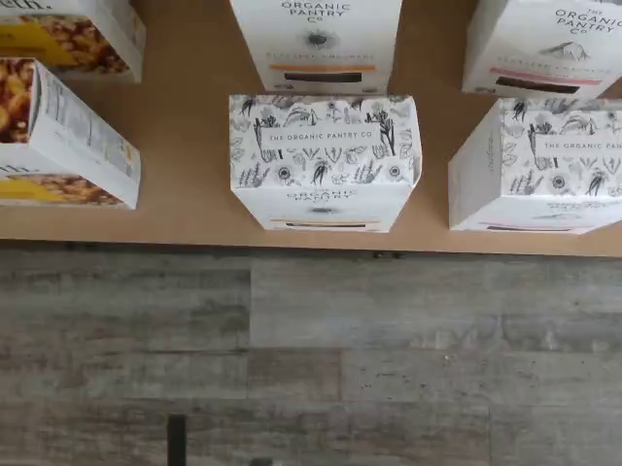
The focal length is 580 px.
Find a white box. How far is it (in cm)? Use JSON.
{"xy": [326, 160], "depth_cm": 37.5}
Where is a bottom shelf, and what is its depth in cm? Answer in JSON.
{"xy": [186, 208], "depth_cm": 56.3}
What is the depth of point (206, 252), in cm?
63.2
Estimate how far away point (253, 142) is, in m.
0.38
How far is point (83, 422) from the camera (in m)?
0.61
